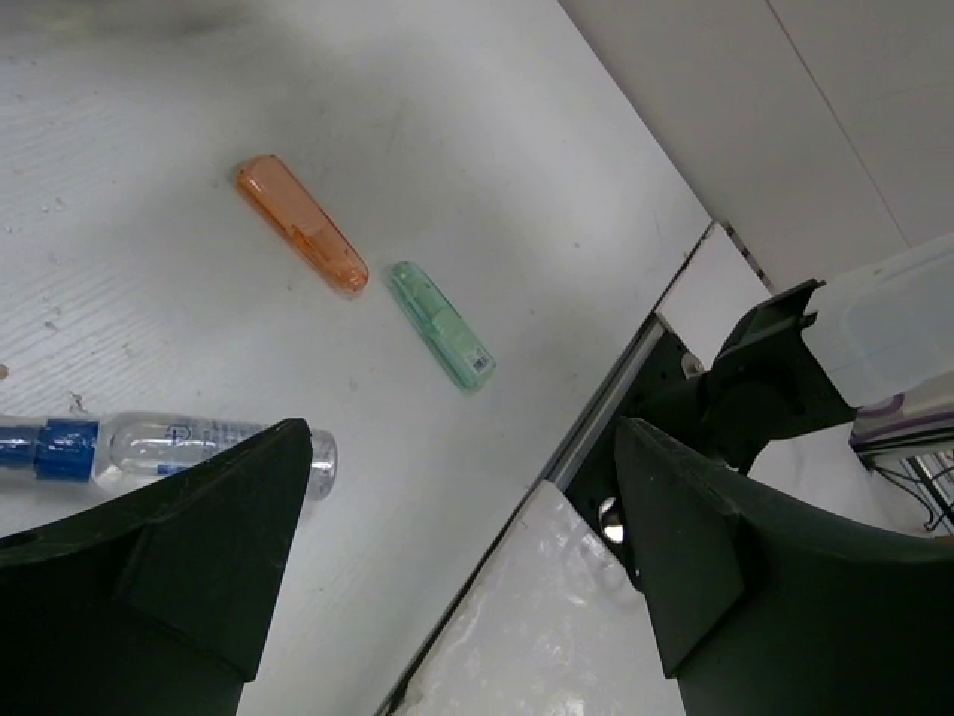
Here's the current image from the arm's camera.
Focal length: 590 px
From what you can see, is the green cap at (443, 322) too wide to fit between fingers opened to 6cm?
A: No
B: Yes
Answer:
A
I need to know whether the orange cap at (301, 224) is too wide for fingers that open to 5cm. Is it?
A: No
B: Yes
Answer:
A
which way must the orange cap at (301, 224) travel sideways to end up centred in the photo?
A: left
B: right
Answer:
B
